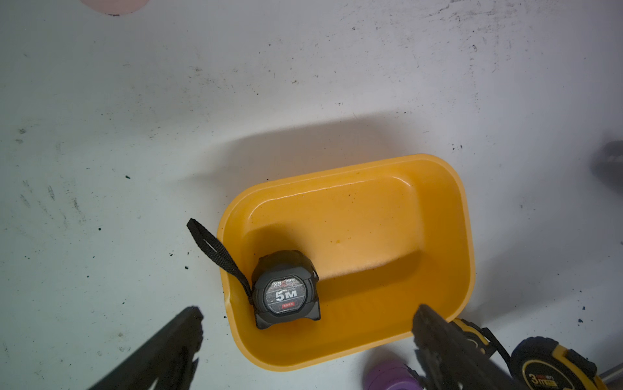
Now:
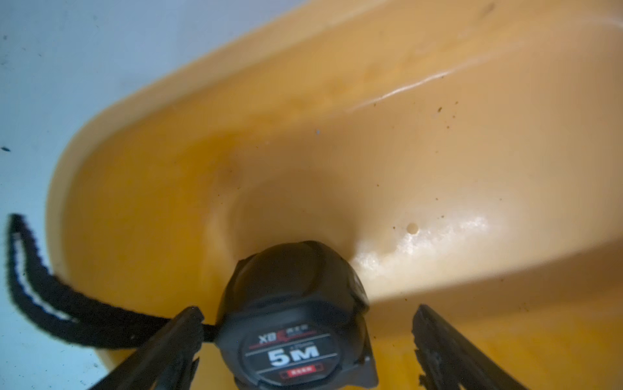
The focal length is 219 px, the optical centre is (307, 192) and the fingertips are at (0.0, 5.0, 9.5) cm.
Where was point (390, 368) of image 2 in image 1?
[325, 313]
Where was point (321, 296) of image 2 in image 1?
[302, 262]
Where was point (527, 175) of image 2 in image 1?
[378, 224]
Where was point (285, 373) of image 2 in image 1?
[280, 306]
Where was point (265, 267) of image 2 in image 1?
[276, 255]
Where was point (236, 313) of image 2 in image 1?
[265, 270]
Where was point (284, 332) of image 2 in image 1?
[284, 282]
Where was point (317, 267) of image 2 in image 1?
[299, 254]
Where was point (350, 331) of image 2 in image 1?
[312, 279]
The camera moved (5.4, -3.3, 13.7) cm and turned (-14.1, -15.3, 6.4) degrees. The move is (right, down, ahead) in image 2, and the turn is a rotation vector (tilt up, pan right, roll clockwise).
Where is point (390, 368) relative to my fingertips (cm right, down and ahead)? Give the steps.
Match in image 1: (325, 313)
Lens distortion: small
Without the rotation = (325, 313) rotated by (14.1, 15.3, -6.4) degrees = (392, 249)
Parallax in y = 249 − 368 = -119 px
Pixels from centre = 249 − 192 = 57 px
Depth = (focal length × move down − pixels from centre × move ahead) ÷ parallax = (219 × (-3.3) − 57 × 13.7) ÷ (-119) = (-722.7 − 780.9) ÷ (-119) = -1503.6 ÷ (-119) = 12.6 cm
Right of the camera ≈ 4.8 cm
Down from the camera ≈ 9.5 cm
From the fingertips = (right, down, depth) − fingertips = (4.8, 9.5, 12.6) − (0.0, 5.0, 9.5) = (4.8, 4.5, 3.1) cm
Between the fingers? no
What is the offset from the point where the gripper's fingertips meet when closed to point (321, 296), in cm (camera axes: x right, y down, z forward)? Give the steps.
Match in image 1: (302, 262)
Lens distortion: small
Without the rotation = (302, 262) rotated by (14.1, 15.3, -6.4) degrees = (365, 204)
Parallax in y = 204 − 296 = -92 px
Pixels from centre = 204 − 192 = 12 px
Depth = (focal length × move down − pixels from centre × move ahead) ÷ parallax = (219 × (-3.3) − 12 × 13.7) ÷ (-92) = (-722.7 − 164.4) ÷ (-92) = -887.1 ÷ (-92) = 9.6 cm
Right of the camera ≈ 0.6 cm
Down from the camera ≈ 4.3 cm
From the fingertips = (right, down, depth) − fingertips = (0.6, 4.3, 9.6) − (0.0, 5.0, 9.5) = (0.6, -0.7, 0.1) cm
Between the fingers? yes
